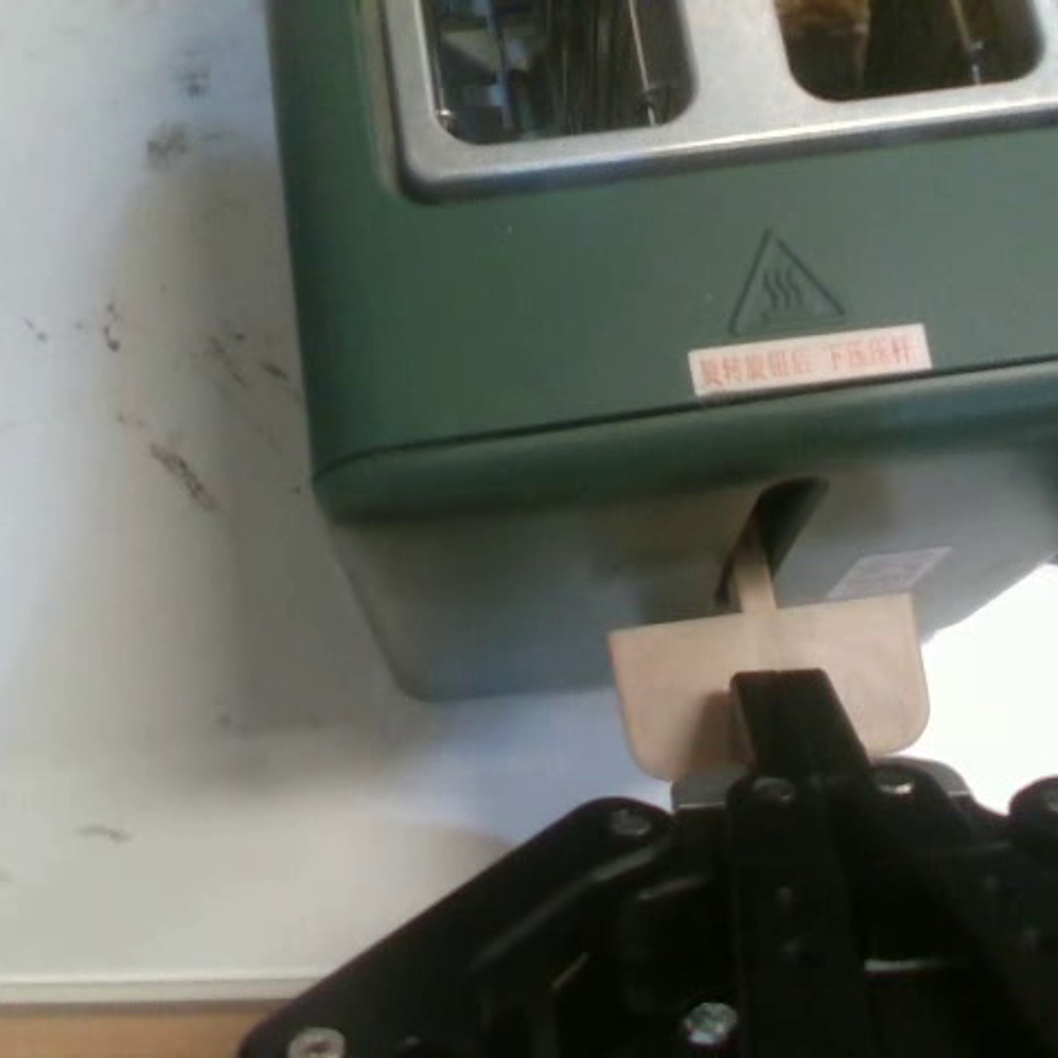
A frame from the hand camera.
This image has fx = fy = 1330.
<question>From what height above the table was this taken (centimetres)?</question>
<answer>30.8</answer>
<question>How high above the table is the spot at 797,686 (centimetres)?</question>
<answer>13.8</answer>
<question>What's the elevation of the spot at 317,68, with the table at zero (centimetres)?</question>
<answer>15.4</answer>
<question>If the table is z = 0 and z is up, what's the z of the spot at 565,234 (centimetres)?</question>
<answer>15.7</answer>
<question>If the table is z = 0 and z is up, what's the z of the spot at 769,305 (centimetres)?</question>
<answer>15.7</answer>
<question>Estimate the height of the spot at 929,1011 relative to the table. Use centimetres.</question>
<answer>19.2</answer>
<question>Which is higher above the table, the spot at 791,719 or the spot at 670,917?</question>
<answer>spot at 670,917</answer>
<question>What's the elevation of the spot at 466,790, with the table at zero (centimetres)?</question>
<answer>0.0</answer>
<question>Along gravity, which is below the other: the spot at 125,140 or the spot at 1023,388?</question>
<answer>spot at 125,140</answer>
